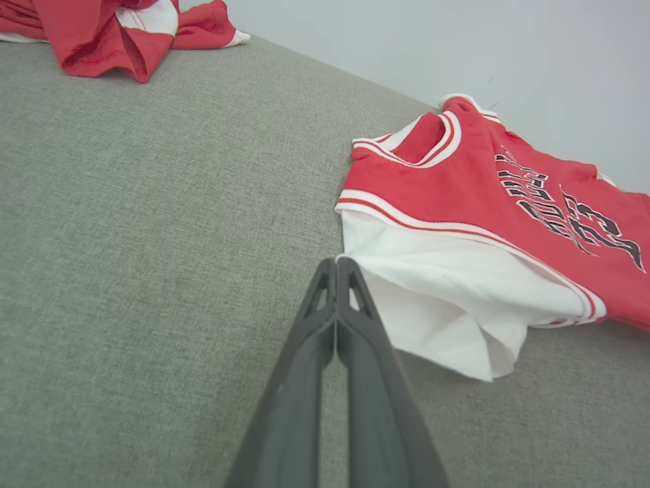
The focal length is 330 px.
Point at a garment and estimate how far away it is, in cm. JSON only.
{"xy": [107, 34], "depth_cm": 22.1}
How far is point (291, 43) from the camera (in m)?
0.543
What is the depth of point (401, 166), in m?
0.230
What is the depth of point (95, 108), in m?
0.190
